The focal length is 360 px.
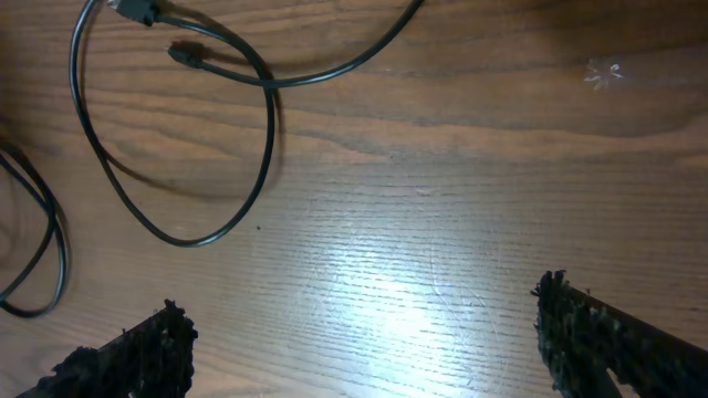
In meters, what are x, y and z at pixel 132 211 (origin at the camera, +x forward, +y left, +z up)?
(0.277, 0.169, -0.011)

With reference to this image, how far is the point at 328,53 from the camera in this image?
0.207 m

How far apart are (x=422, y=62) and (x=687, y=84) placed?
121mm

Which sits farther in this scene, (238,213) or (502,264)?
(238,213)

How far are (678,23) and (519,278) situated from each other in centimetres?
14.1

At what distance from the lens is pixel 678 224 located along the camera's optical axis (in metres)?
0.176

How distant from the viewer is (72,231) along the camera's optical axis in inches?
12.05

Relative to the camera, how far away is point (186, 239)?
10.64 inches

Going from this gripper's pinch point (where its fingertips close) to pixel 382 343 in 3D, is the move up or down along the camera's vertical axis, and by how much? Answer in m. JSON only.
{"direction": "down", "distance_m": 0.064}

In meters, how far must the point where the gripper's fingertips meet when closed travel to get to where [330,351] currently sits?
0.178

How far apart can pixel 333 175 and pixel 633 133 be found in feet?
0.516

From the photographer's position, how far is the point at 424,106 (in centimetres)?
19.8

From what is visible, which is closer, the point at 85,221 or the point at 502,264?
the point at 502,264

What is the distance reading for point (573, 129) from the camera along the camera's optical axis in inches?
7.07

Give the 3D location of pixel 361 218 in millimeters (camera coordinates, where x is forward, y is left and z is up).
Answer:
(225, -7, -13)

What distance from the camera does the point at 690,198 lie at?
172 millimetres

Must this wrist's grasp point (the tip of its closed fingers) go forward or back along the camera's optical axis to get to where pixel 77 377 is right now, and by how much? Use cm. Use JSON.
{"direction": "back", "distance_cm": 3.3}

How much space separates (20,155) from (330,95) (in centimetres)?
28.5

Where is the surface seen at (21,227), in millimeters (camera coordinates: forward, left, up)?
(324, 300, -27)

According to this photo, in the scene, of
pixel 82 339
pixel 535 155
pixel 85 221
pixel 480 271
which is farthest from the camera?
pixel 82 339

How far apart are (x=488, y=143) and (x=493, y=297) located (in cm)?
9.1

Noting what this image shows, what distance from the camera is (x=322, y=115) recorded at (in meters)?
0.216

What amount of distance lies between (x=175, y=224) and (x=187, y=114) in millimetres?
85

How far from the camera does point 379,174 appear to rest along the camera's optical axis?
0.214 metres

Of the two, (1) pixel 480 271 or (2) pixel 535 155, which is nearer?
(2) pixel 535 155

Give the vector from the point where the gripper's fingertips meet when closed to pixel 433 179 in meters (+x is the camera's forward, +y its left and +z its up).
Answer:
(0.111, -0.047, 0.045)

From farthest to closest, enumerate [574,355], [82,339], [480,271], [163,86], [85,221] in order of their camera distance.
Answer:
[82,339] > [85,221] > [163,86] > [480,271] > [574,355]
